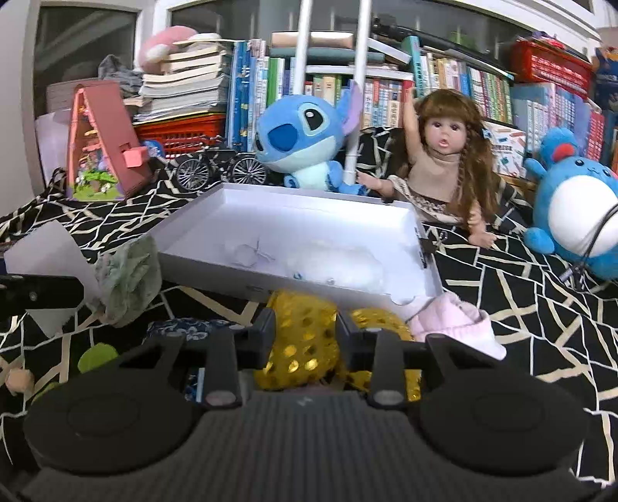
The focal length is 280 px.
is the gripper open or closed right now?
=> it's open, with a gap between its two fingers.
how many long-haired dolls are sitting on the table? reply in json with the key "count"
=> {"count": 1}
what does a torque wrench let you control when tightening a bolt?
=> how much torque is applied
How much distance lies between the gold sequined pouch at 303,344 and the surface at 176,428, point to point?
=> Around 0.096 m.
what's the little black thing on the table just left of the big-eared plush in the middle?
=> a toy bicycle
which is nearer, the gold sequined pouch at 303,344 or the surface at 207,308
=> That's the gold sequined pouch at 303,344.
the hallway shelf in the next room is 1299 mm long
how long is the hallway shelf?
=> the hallway shelf is 1299 mm long.
